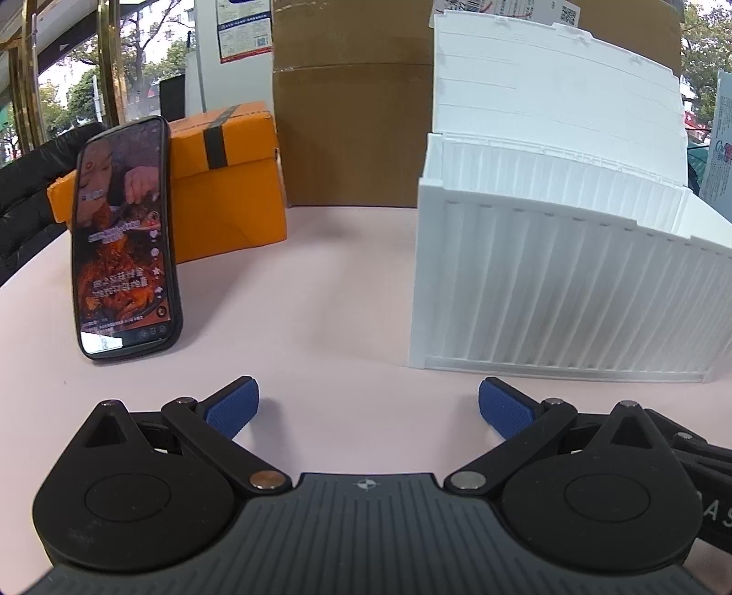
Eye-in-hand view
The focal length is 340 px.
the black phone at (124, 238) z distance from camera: 180 millimetres
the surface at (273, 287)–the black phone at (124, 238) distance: 112 millimetres
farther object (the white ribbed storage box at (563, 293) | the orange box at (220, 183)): the orange box
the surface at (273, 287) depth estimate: 234 millimetres
